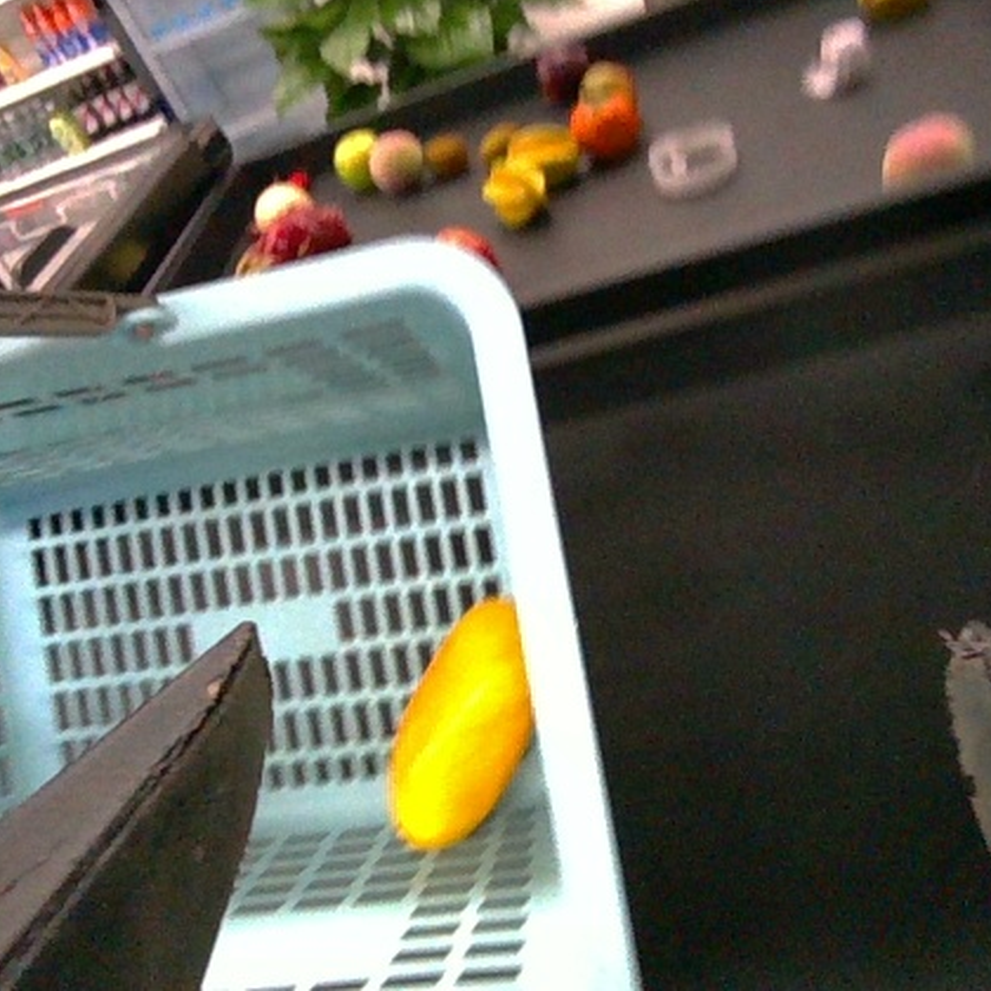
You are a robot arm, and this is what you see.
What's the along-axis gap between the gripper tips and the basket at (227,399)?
0.281 m
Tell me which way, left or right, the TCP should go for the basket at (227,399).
Left
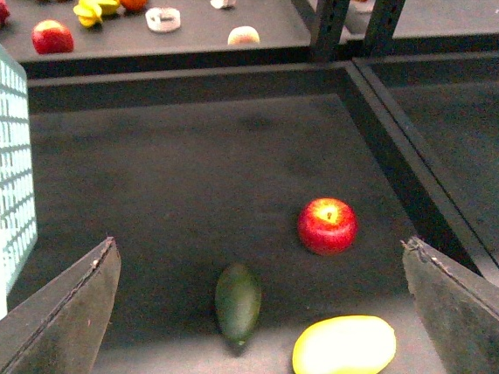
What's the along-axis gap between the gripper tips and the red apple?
0.293 m
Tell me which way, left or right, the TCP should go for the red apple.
Right
